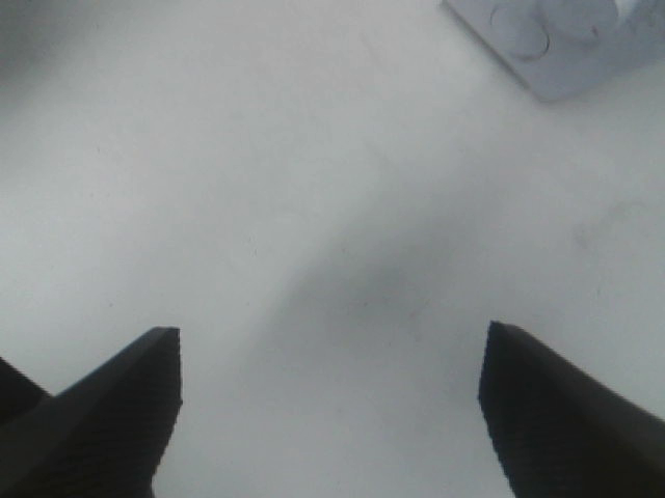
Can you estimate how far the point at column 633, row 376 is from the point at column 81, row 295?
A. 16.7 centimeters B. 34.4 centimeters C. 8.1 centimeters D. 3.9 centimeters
B.

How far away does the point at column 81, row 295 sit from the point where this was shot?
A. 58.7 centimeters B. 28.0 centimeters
B.

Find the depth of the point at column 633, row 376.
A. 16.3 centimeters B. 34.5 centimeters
B.

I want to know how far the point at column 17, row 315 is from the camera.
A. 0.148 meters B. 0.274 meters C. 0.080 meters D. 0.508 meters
B.

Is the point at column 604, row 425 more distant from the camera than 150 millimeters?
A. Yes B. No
B.

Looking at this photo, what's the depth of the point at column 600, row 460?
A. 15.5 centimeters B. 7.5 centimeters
B.

